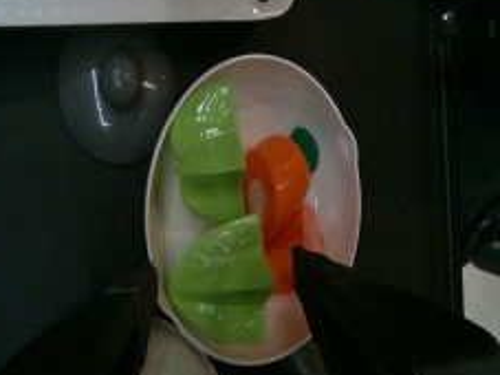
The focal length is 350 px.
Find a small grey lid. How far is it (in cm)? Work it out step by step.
Position in the image: (113, 87)
Edge pixels: (60, 98), (172, 98)
Span in pixels = 172 - 60 = 112 px
Real span: about 5.0 cm
Distance = focal length * real span / span in pixels = 350 * 5.0 / 112 = 15.6 cm
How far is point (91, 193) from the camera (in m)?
0.168
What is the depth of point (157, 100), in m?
0.163
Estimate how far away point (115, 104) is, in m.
0.149
